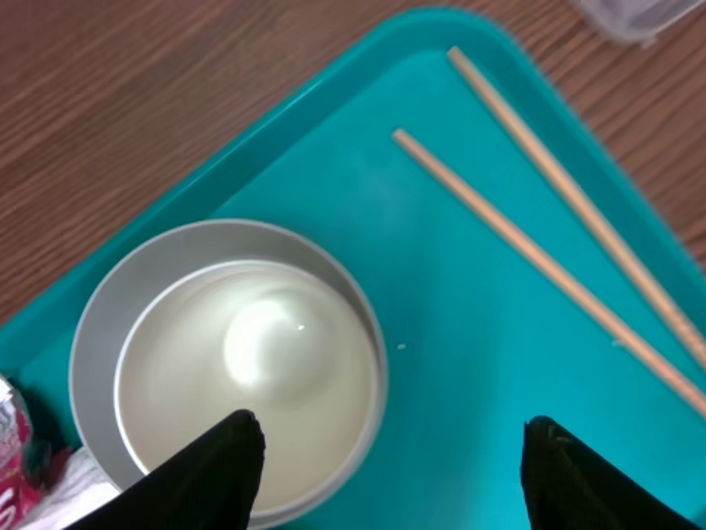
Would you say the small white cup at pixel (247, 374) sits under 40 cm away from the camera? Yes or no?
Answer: yes
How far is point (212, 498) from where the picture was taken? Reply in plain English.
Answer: Seen from the camera, point (212, 498) lies at a depth of 7.4 cm.
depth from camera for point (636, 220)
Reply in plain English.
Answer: From where the picture was taken, point (636, 220) is about 21.9 cm away.
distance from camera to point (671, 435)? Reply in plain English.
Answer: The distance from the camera to point (671, 435) is 22.9 cm.
